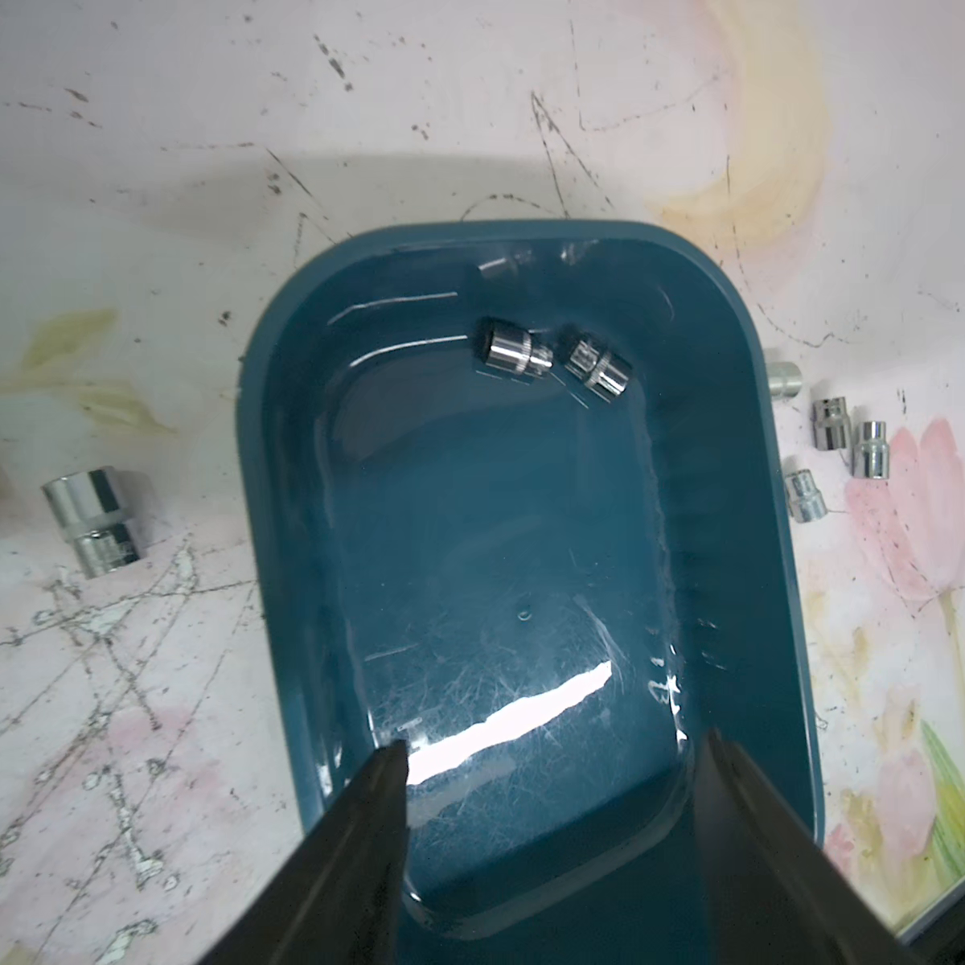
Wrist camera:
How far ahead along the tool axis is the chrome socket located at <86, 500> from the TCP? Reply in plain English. 7.7 cm along the approach axis.
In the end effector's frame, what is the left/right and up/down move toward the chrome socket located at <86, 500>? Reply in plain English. Adjust 13.8 cm left and 0.8 cm up.
